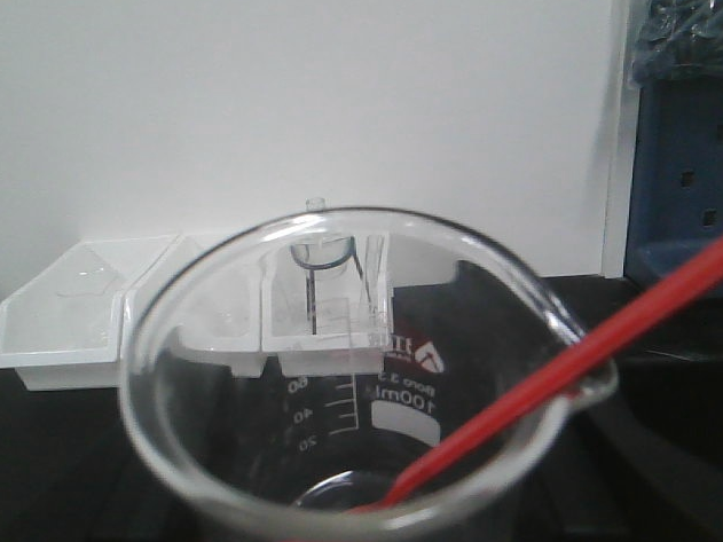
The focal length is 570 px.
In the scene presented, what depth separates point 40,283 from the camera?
0.746 meters

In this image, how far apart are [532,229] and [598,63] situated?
22.9cm

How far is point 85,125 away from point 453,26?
0.507 m

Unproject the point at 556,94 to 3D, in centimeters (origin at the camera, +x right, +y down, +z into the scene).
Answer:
(24.8, -22.5, 72.2)

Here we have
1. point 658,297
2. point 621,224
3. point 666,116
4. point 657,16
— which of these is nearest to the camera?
point 658,297

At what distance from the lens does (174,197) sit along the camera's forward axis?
2.676ft

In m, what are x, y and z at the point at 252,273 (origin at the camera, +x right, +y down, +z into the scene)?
(-0.023, 0.000, 0.122)

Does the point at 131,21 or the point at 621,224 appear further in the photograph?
the point at 621,224

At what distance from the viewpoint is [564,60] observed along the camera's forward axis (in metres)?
0.704

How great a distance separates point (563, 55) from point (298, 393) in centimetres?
69.4

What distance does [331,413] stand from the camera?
13.2 cm

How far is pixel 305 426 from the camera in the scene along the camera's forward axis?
0.426 feet

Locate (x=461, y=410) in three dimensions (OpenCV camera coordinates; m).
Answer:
(0.021, 0.030, 0.122)

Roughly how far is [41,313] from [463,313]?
74.7 cm

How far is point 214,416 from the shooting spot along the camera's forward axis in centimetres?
10.9

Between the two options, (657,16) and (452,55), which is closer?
(657,16)

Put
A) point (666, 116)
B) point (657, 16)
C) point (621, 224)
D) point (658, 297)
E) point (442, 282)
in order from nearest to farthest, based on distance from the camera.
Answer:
1. point (658, 297)
2. point (442, 282)
3. point (657, 16)
4. point (666, 116)
5. point (621, 224)

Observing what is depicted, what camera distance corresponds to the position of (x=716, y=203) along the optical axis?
0.734 meters

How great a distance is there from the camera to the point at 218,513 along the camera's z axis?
7.7cm

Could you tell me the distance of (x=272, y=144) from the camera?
0.773 m

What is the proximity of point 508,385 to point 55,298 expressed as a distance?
0.769 meters

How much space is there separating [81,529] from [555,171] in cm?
76.8

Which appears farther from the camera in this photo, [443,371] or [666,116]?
[666,116]
